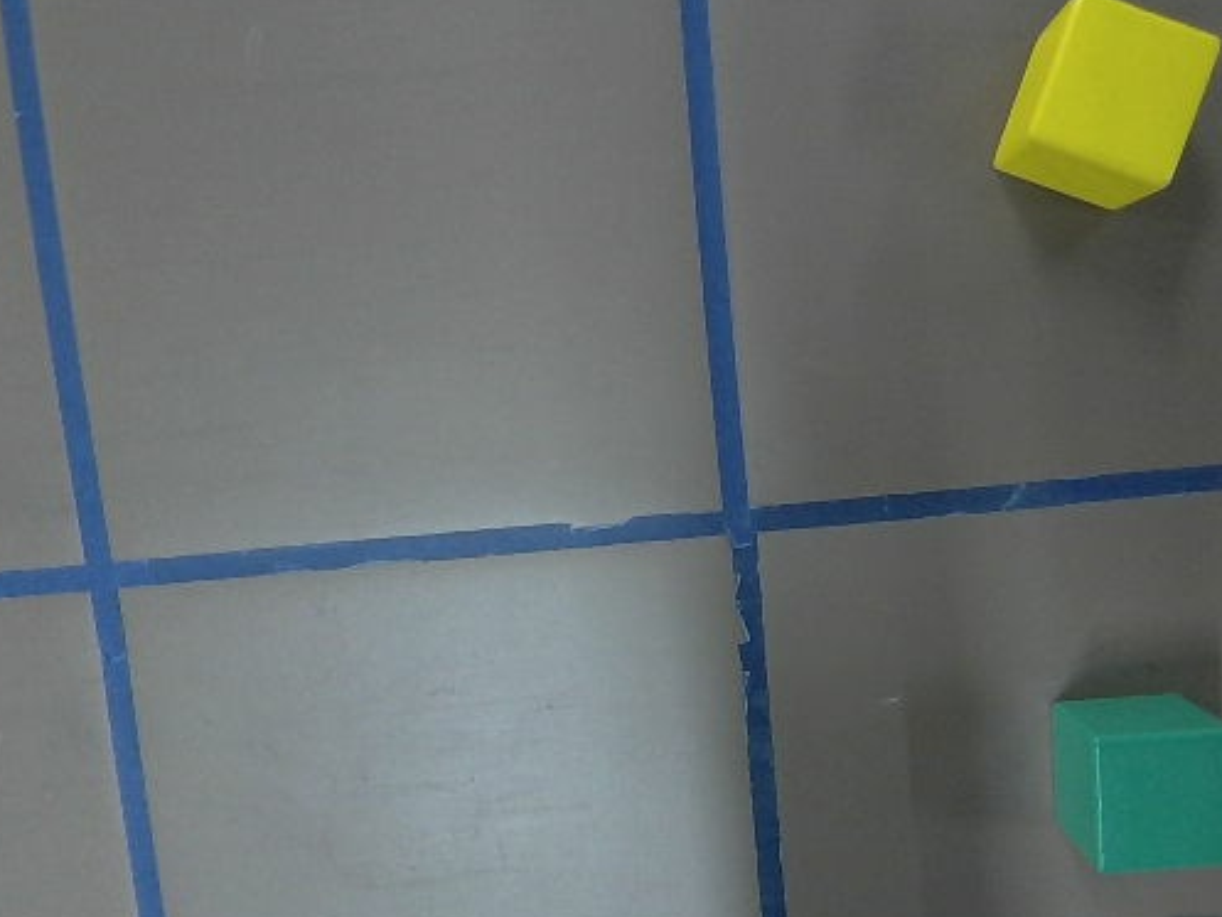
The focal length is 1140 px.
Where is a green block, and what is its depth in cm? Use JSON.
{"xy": [1144, 765], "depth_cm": 38.9}
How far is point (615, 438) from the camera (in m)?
0.422
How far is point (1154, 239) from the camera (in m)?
0.417
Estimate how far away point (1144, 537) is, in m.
0.430
